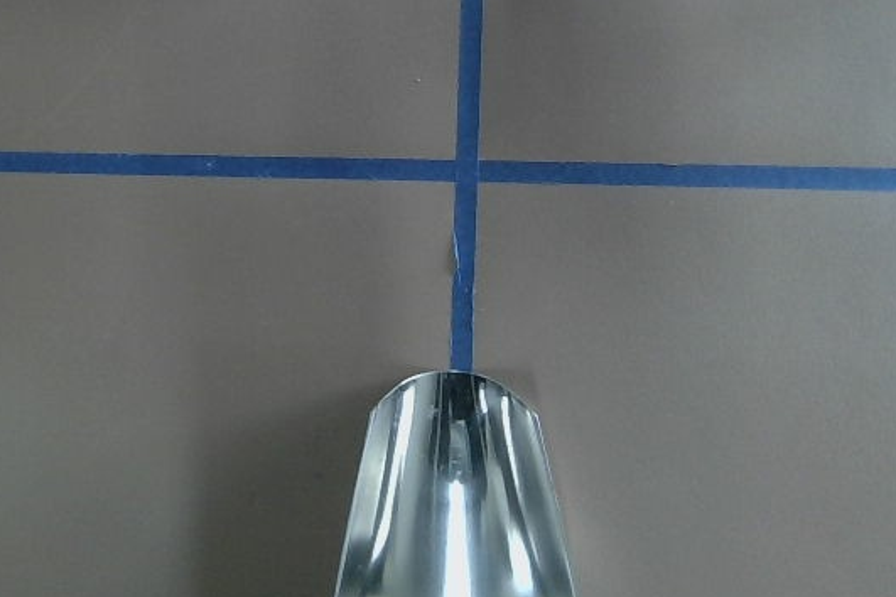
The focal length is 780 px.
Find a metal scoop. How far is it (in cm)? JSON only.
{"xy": [454, 521], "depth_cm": 32.4}
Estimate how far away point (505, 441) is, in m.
0.33
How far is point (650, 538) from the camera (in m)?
0.34
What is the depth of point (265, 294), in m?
0.36
